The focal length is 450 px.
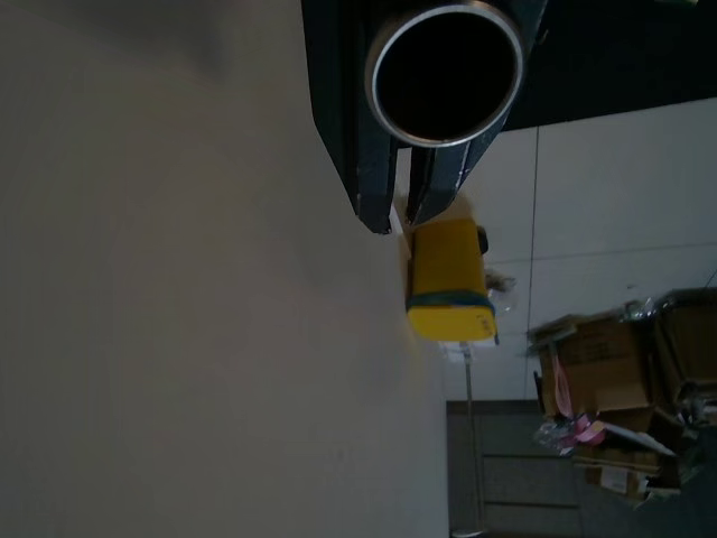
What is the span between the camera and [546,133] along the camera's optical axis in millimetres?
931

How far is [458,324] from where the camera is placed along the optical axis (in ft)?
3.60

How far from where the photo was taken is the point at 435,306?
1055mm

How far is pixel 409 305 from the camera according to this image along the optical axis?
1.10m

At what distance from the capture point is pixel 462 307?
1.03 metres

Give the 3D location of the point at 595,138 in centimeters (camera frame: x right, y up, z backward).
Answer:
(49.9, 27.9, -92.9)

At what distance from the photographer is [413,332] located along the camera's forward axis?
119.2 centimetres

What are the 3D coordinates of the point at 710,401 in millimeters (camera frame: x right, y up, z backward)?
(1045, -385, -1301)

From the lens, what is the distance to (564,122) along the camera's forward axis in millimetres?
904

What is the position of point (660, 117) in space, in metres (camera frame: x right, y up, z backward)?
(0.606, 0.309, -0.884)

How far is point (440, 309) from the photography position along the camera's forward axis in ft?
3.44

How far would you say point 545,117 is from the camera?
896 millimetres
